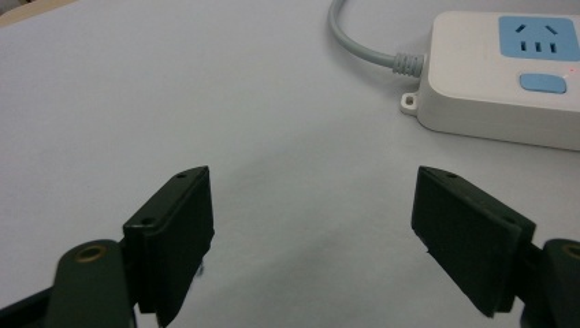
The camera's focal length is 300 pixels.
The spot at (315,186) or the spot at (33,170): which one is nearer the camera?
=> The spot at (315,186).
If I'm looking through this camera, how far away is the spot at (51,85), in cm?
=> 22.8 cm.
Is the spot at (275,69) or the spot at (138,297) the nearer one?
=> The spot at (138,297).
